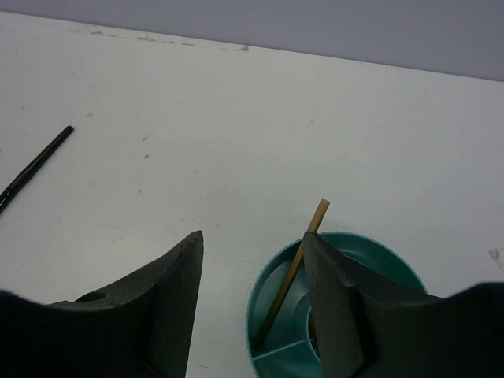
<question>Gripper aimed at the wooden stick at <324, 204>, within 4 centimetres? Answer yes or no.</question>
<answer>No.</answer>
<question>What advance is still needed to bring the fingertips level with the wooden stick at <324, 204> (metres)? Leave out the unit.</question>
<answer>0.072</answer>
